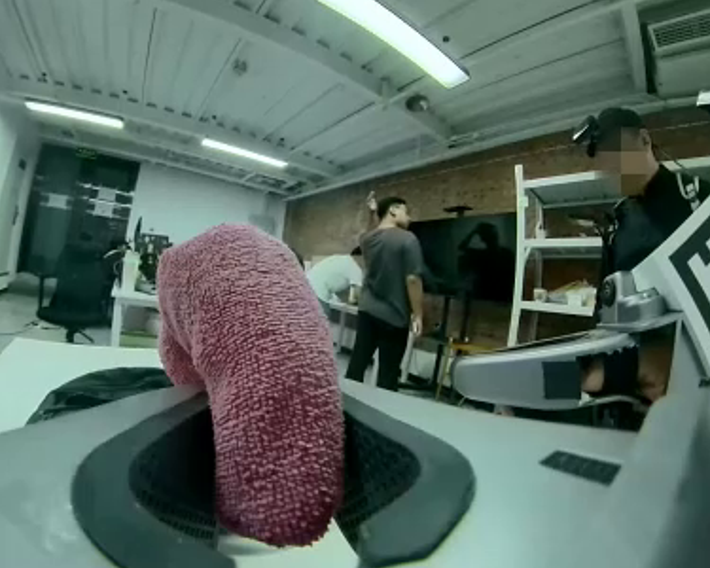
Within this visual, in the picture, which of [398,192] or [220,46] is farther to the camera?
[398,192]

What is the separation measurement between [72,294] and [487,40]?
157.67 inches

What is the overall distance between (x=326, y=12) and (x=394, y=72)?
896 mm

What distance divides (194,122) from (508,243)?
12.212 feet

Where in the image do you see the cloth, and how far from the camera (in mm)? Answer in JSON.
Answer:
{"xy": [252, 373], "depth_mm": 70}

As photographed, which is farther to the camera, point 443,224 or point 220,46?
point 443,224

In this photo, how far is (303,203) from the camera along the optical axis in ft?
16.880

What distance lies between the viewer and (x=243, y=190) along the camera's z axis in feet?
15.630

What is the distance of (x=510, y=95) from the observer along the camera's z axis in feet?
7.930

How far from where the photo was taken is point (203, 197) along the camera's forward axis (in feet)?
13.883

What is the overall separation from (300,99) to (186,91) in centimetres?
128.8

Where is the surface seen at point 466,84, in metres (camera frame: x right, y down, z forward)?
(1.139, -1.752, 2.316)

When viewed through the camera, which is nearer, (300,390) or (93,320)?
(300,390)

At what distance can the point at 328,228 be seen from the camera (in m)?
4.602

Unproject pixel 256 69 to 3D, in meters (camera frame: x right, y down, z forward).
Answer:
(-0.797, -1.984, 2.079)

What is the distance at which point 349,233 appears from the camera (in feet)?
13.957

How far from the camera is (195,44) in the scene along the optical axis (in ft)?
5.335

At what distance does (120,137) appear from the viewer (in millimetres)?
2853

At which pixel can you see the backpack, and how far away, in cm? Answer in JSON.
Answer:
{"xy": [89, 392], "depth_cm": 33.4}
